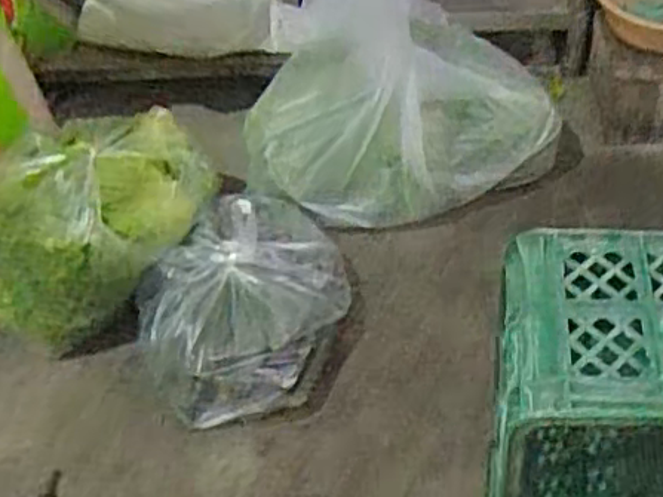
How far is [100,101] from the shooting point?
184.2cm

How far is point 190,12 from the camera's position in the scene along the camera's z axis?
165.2cm

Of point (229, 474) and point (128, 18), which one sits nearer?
point (229, 474)

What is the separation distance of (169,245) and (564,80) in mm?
994

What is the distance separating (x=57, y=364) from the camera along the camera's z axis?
1457mm

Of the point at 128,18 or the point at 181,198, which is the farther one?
the point at 128,18

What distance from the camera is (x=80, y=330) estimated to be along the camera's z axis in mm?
1423

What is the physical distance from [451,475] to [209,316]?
1.457ft

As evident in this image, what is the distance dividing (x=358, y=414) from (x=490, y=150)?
1.849 ft

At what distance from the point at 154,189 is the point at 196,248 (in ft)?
0.368

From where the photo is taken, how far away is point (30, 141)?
1.502 metres

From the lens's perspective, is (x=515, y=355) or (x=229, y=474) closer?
(x=515, y=355)

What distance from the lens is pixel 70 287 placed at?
1.375m

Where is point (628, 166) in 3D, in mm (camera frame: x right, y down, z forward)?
(650, -179, 1752)

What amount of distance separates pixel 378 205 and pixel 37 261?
58.1cm

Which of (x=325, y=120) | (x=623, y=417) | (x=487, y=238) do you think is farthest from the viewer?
(x=487, y=238)

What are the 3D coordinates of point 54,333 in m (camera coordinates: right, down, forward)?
(-0.429, 0.133, 1.445)

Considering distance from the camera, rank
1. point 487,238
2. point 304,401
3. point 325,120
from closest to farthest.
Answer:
point 304,401 < point 325,120 < point 487,238

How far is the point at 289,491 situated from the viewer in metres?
1.315

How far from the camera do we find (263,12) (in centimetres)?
160.2

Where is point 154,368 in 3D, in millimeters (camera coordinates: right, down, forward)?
(-260, 183, 1361)

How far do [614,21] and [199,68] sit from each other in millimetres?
864

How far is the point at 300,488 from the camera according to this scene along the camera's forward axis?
4.309ft
